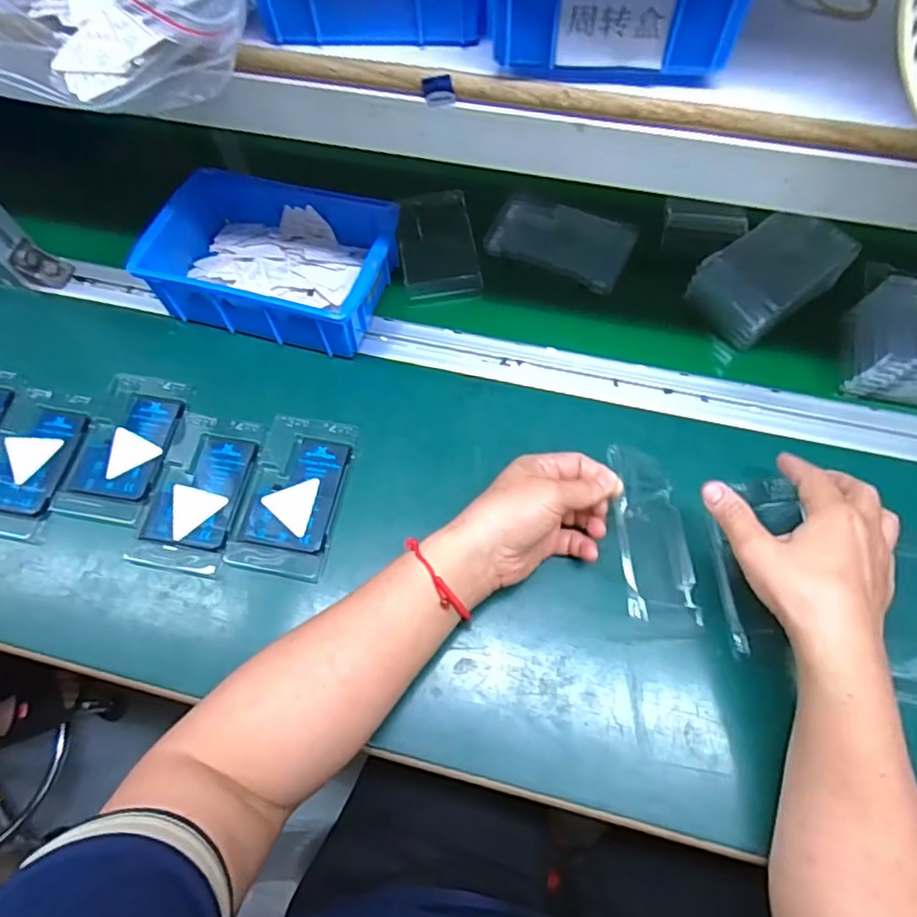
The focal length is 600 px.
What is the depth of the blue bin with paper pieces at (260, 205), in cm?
53.4
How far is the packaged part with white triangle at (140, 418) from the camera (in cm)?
49.0
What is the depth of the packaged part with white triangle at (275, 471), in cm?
46.7
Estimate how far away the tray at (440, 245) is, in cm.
57.5
